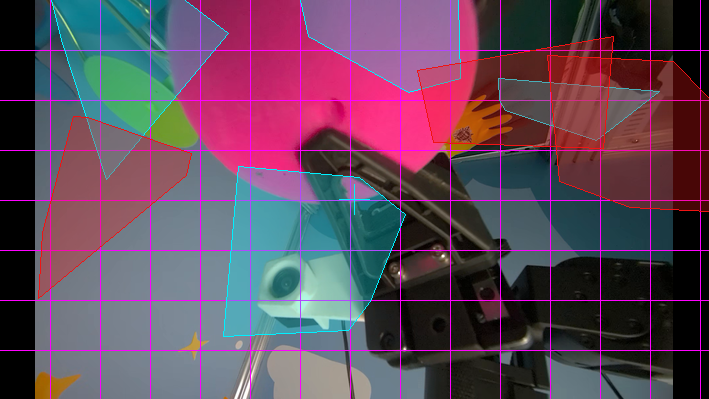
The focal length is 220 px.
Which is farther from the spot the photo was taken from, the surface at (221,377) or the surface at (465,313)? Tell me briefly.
The surface at (221,377) is further.
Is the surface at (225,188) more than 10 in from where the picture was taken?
Yes
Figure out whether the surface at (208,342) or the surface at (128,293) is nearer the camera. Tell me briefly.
It's the surface at (128,293).
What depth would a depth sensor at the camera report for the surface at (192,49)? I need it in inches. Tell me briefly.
Around 2.4 in.
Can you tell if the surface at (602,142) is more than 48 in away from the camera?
No
